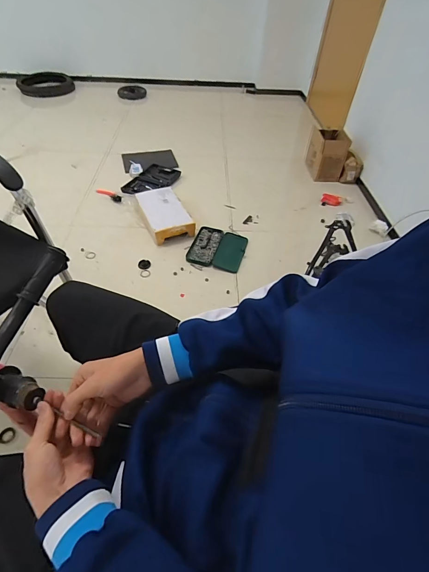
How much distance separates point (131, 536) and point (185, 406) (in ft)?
0.50

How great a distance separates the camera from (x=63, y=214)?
1.62 m

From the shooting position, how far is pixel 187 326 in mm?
442

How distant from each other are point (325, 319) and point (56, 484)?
0.34 m

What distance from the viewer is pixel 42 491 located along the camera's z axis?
0.35 meters

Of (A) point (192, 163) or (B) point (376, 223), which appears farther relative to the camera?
(A) point (192, 163)

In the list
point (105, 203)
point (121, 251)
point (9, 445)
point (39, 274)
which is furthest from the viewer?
point (105, 203)

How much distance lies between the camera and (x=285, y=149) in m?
2.17

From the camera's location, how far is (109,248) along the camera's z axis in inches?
58.95

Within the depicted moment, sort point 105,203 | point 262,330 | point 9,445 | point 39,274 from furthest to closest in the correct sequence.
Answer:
point 105,203, point 9,445, point 39,274, point 262,330

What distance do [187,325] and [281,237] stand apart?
4.129 feet

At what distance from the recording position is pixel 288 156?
2.13 m

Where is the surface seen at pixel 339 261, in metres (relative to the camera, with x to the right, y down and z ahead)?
(0.157, -0.033, 0.409)

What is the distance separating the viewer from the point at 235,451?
12.92 inches

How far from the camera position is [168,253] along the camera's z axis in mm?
1473

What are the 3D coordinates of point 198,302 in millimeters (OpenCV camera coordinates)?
(-67, 64, 1313)

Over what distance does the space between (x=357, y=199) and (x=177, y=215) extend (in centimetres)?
100.7

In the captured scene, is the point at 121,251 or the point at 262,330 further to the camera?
the point at 121,251

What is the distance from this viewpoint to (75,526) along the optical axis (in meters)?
0.33

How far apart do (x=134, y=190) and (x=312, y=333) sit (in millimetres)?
1621

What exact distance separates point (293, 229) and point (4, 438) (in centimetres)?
143.8

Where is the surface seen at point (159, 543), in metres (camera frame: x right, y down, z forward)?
(-0.050, 0.235, 0.307)

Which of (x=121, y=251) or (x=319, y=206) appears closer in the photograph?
(x=121, y=251)
